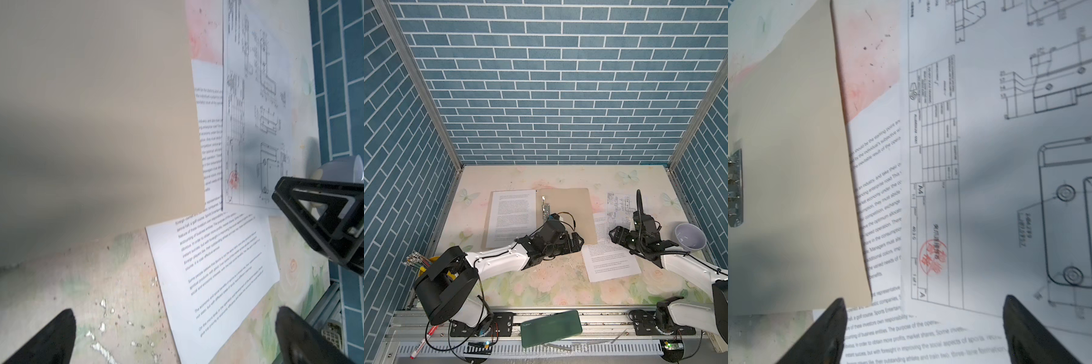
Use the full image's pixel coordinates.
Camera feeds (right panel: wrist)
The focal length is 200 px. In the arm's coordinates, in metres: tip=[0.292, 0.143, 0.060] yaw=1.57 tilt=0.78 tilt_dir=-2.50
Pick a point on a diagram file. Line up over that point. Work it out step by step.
Diagram file: pixel (1067, 158)
Spot straight below the gripper: (954, 279)
Gap right in the image ≈ 0.066 m
Gap up in the image ≈ 0.068 m
Image right, in the arm's axes = (cos(yaw), sin(yaw)) = (cos(1.57), sin(1.57)) = (0.001, 1.000)
Image up, in the arm's axes = (-sin(yaw), cos(yaw)) = (-1.000, 0.001)
Move = gap right * image right + gap up * image up = 0.066 * (0.001, 1.000) + 0.068 * (-1.000, 0.001) = (-0.068, 0.066) m
Target = tip + move = (0.292, 0.143) + (-0.068, 0.066) = (0.224, 0.209) m
Length of the move = sqrt((-0.068)^2 + 0.066^2) = 0.095 m
Lined up before moving (within 0.02 m)? 0.095 >= 0.02, so no
